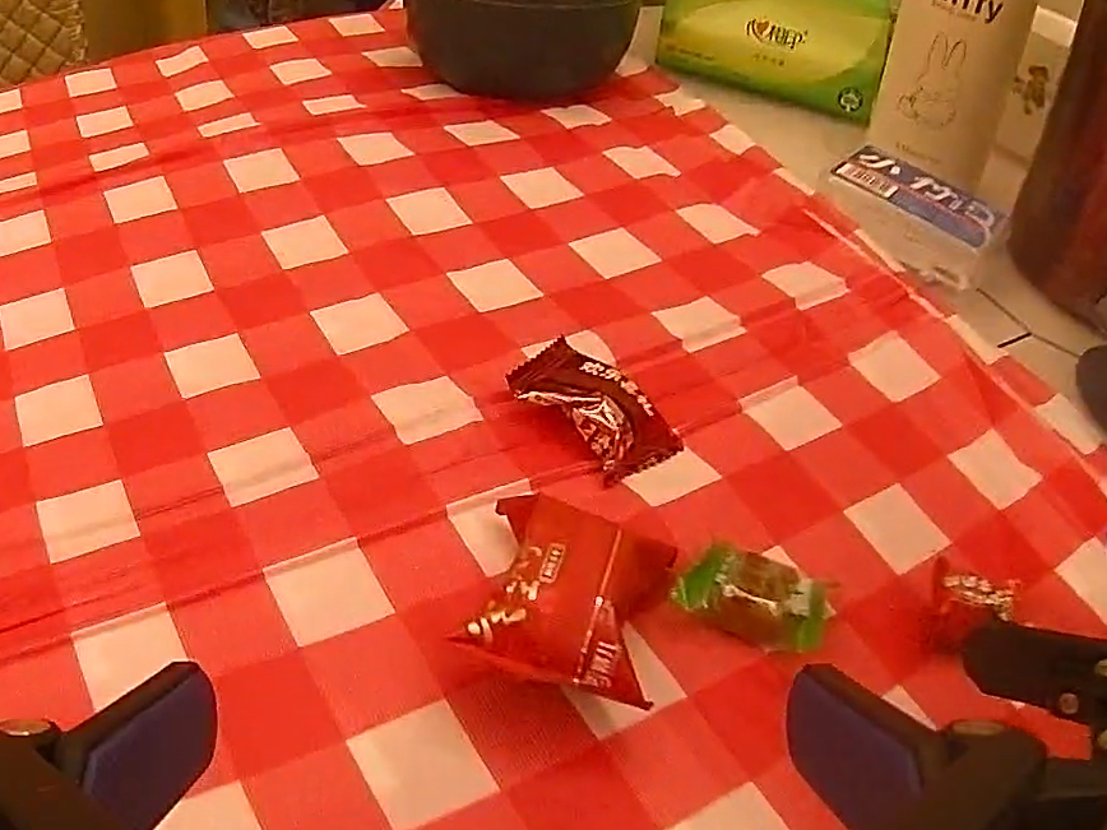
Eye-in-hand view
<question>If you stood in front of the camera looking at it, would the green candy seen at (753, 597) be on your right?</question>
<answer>no</answer>
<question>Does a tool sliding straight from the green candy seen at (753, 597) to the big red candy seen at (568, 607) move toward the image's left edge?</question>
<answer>yes</answer>
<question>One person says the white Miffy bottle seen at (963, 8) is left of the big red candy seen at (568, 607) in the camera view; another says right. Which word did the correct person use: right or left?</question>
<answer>right</answer>
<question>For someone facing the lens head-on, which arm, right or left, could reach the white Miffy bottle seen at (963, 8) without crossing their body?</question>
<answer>left</answer>
